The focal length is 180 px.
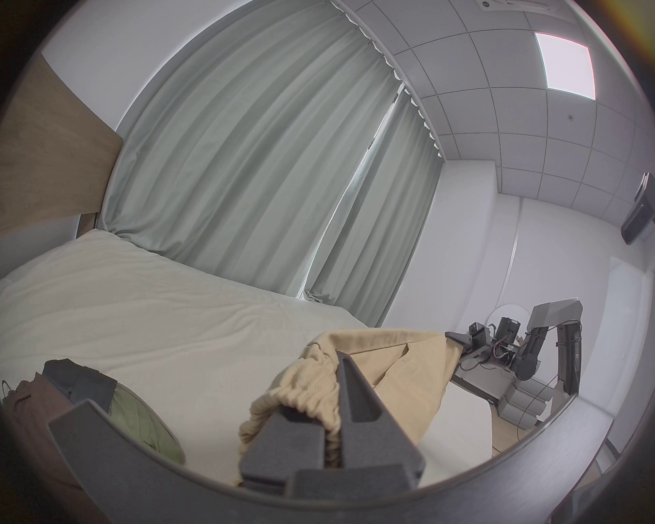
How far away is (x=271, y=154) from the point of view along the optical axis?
95.4 cm

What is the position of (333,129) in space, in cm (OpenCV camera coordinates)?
(4.7, -99.3, 113.6)

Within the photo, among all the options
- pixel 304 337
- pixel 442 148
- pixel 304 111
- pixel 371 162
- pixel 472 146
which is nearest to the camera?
pixel 304 337

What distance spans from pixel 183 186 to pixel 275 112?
0.72 m

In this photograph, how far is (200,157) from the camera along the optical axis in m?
0.75

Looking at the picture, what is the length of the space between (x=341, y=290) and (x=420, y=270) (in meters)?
1.10

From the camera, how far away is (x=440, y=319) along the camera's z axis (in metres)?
1.78

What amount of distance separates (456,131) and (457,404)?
9.155 ft

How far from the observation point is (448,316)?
1.73 m

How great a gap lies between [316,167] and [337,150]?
0.23 m

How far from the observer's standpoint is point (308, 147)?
106.8cm

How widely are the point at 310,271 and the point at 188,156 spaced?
1.13 meters

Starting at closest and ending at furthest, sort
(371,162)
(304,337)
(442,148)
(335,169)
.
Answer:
1. (304,337)
2. (335,169)
3. (371,162)
4. (442,148)

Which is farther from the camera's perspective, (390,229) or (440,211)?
(440,211)

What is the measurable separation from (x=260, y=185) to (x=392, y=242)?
4.795ft

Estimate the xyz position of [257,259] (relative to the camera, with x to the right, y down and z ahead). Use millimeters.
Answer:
(-465, -17, 1140)

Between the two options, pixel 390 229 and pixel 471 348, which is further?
pixel 390 229

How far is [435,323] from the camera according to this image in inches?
70.87

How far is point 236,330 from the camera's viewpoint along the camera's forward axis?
0.57m

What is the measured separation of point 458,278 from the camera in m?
1.77

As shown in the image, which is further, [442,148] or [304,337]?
[442,148]

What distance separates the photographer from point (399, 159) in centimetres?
158.5

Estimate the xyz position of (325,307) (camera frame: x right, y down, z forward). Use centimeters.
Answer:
(-1.3, 38.3, 146.5)
